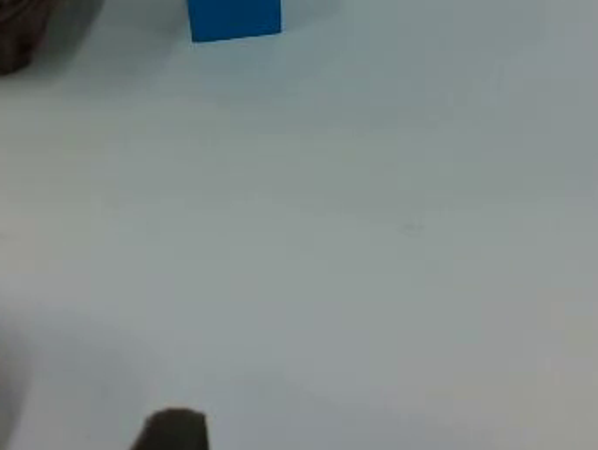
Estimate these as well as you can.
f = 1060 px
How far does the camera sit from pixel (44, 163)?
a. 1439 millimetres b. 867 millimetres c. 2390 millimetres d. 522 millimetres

d

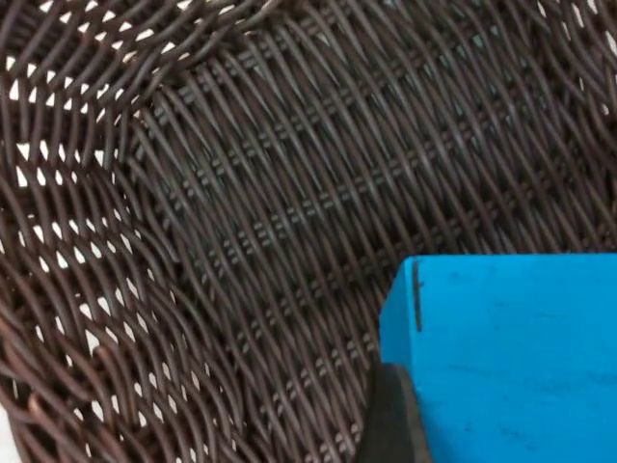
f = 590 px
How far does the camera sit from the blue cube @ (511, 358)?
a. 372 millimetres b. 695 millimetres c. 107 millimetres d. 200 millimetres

c

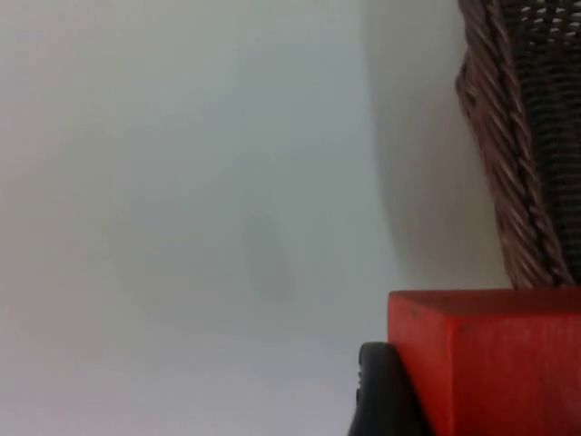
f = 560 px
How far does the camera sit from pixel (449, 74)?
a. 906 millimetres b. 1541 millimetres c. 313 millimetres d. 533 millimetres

c

